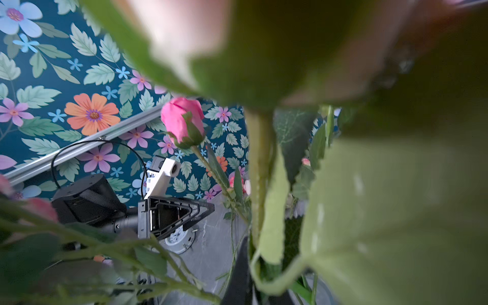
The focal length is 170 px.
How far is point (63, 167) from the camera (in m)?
0.50
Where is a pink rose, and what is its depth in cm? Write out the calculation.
Pixel: (180, 106)
Edge pixels: (166, 128), (203, 115)
Size in pixels = √((203 - 166)² + (128 - 115)²) = 39 px
True size ≈ 4.7 cm
Distance = focal length × true size / size in pixels = 170 × 4.7 / 39 = 20.5 cm
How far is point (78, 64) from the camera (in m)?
0.46
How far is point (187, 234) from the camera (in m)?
0.58
